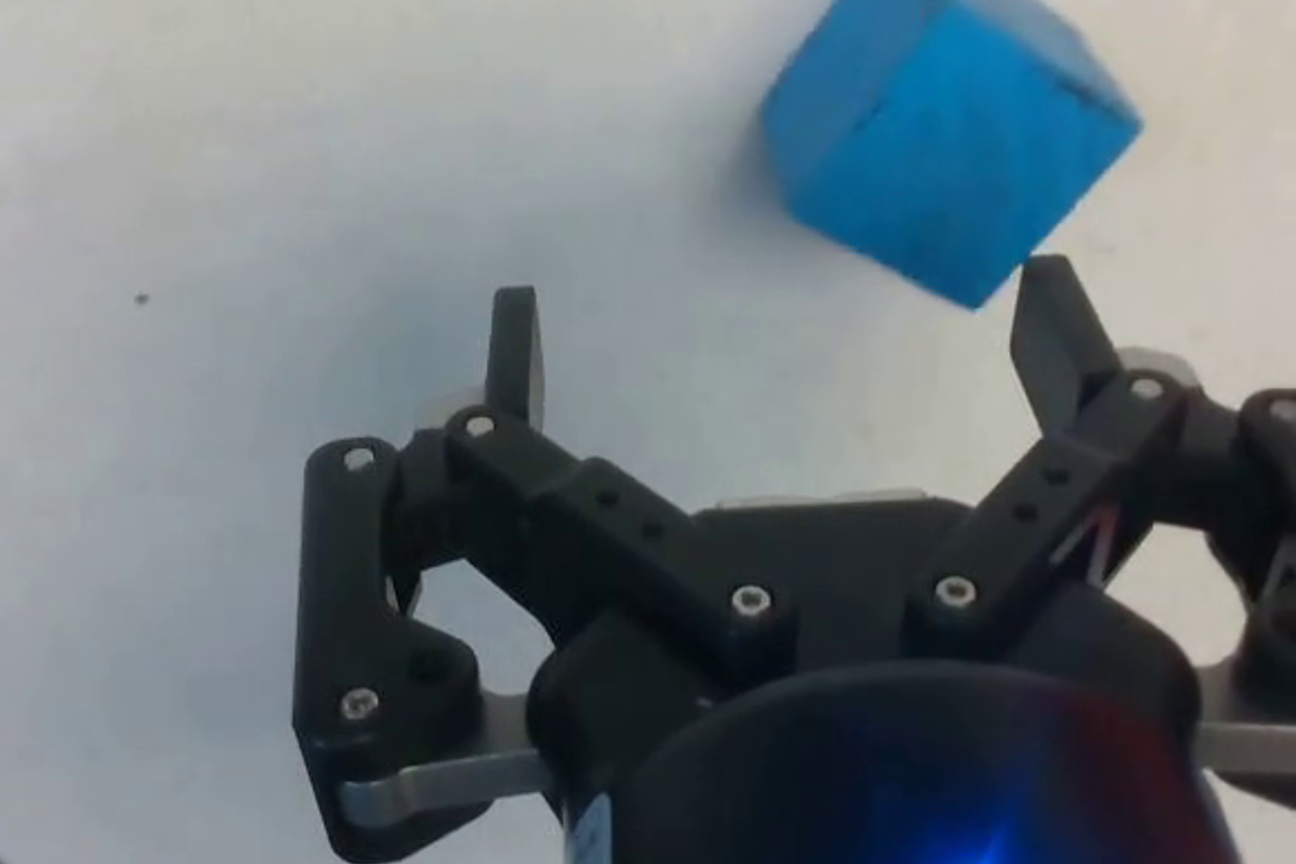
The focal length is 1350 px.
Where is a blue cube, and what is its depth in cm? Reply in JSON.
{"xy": [950, 112], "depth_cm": 24.8}
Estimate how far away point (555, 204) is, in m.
0.320
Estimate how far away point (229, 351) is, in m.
0.345
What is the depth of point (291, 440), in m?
0.364
